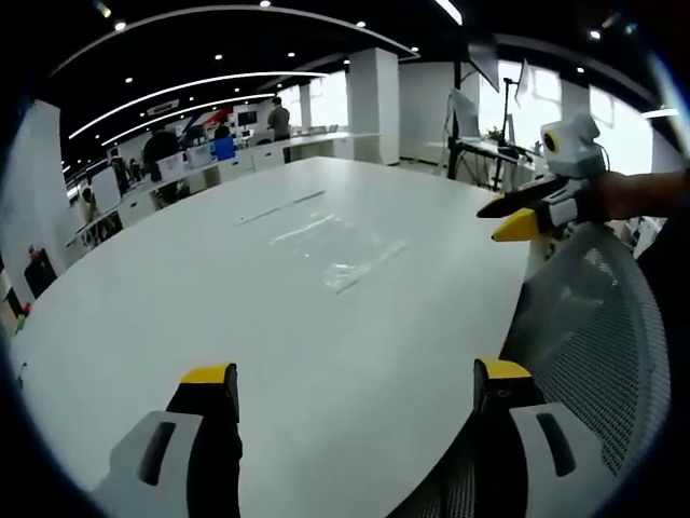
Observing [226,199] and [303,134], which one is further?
[303,134]

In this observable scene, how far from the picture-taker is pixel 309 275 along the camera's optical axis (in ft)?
1.137

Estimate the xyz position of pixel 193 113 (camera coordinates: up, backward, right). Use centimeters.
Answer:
(395.6, -412.2, -426.7)

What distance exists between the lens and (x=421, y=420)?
0.536 ft

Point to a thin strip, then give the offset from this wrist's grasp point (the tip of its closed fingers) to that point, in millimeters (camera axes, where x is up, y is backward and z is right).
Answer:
(276,208), offset (190, -468, -201)

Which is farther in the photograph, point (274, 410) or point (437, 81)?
point (437, 81)

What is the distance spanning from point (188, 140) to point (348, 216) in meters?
5.430

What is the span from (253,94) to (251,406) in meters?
7.634

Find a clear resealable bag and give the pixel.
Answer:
[340,248]

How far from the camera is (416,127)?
165.61 inches

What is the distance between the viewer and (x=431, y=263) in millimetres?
358

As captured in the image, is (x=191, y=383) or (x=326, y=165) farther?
(x=326, y=165)

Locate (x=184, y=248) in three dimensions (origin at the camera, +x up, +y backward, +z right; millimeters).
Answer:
(27, -444, -398)

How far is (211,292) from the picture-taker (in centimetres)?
31.6

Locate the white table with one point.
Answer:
(162,313)

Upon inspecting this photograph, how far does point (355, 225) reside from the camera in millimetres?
485

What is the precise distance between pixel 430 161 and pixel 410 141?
0.646 metres

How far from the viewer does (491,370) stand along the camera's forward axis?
0.264 feet

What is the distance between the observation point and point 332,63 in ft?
13.241

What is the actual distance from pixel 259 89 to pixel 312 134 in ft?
11.592
